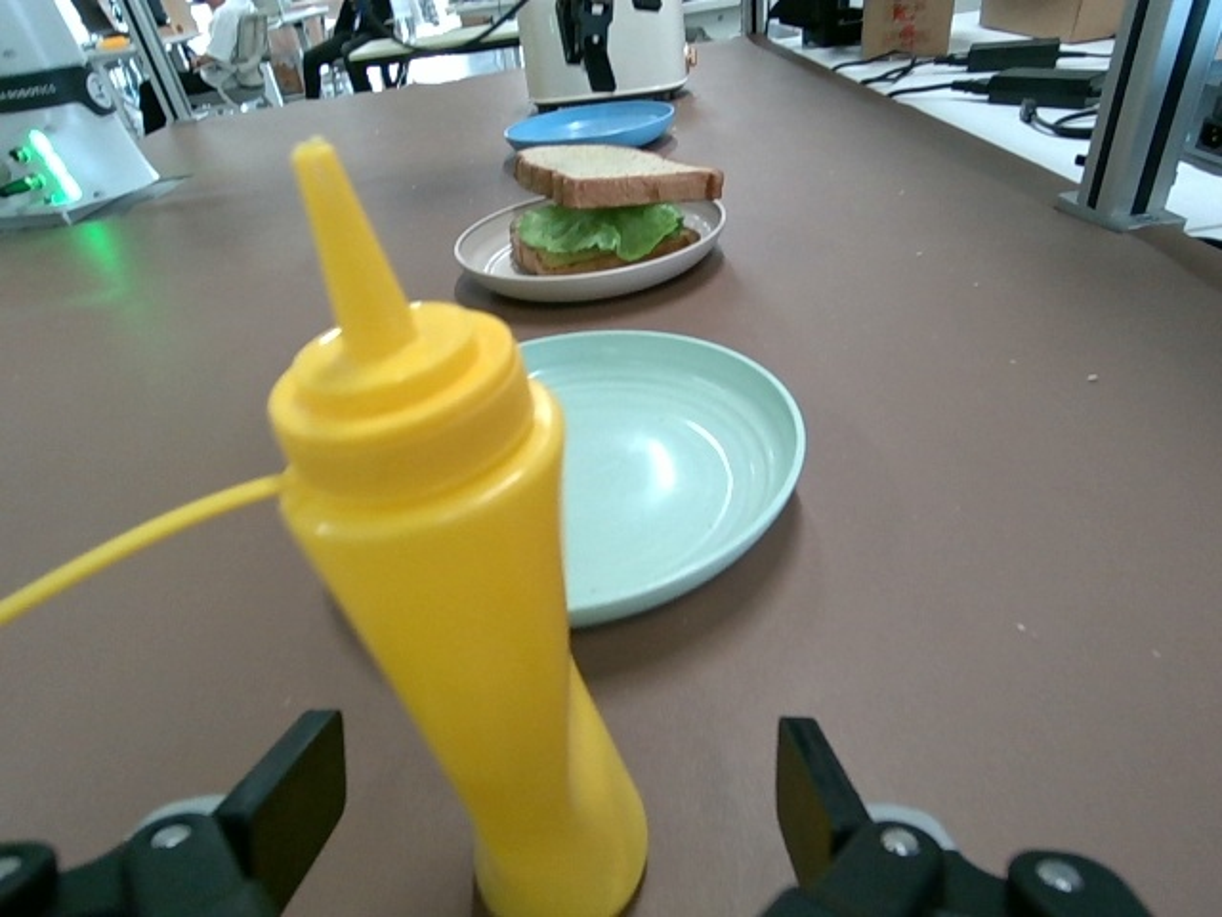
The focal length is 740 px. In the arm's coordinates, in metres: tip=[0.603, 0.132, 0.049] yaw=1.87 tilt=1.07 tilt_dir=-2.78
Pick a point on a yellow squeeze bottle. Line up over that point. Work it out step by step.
Yellow squeeze bottle: pixel (417, 434)
Spot straight below the gripper: (567, 731)
Error right in the picture ~ -0.003 m
Error up in the picture ~ -0.019 m, ignoring height (the point only appears above the landing spot because of the viewpoint)
Picture right, in the arm's axes = (cos(yaw), sin(yaw)) = (cos(1.87), sin(1.87)) = (-0.295, 0.956)
Picture up, in the arm's axes = (-sin(yaw), cos(yaw)) = (-0.956, -0.295)
Move = error right * picture right + error up * picture up = -0.003 * (-0.295, 0.956) + (-0.019) * (-0.956, -0.295) = (0.019, 0.003) m
New position = tip + move = (0.603, 0.132) + (0.019, 0.003) = (0.622, 0.135) m
Distance to move = sqrt(0.019**2 + 0.003**2) = 0.019 m
Lined up already (within 0.02 m)? 0.019 < 0.02, so yes
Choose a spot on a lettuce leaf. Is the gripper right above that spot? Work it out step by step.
Lettuce leaf: pixel (625, 230)
Spot straight below the gripper: (567, 731)
Error right in the picture ~ 0.021 m
Error up in the picture ~ 0.391 m
Picture right, in the arm's axes = (cos(yaw), sin(yaw)) = (cos(1.87), sin(1.87)) = (-0.295, 0.956)
Picture up, in the arm's axes = (-sin(yaw), cos(yaw)) = (-0.956, -0.295)
Move = error right * picture right + error up * picture up = 0.021 * (-0.295, 0.956) + 0.391 * (-0.956, -0.295) = (-0.380, -0.095) m
New position = tip + move = (0.603, 0.132) + (-0.380, -0.095) = (0.223, 0.037) m
Distance to move = sqrt((-0.380)**2 + (-0.095)**2) = 0.392 m
Lined up (within 0.02 m)? 0.392 >= 0.02, so no
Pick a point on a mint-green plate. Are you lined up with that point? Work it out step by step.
Mint-green plate: pixel (684, 447)
Spot straight below the gripper: (567, 731)
Error right in the picture ~ 0.039 m
Error up in the picture ~ 0.174 m
Picture right, in the arm's axes = (cos(yaw), sin(yaw)) = (cos(1.87), sin(1.87)) = (-0.295, 0.956)
Picture up, in the arm's axes = (-sin(yaw), cos(yaw)) = (-0.956, -0.295)
Move = error right * picture right + error up * picture up = 0.039 * (-0.295, 0.956) + 0.174 * (-0.956, -0.295) = (-0.178, -0.014) m
New position = tip + move = (0.603, 0.132) + (-0.178, -0.014) = (0.425, 0.118) m
Distance to move = sqrt((-0.178)**2 + (-0.014)**2) = 0.179 m
Lined up (within 0.02 m)? 0.179 >= 0.02, so no
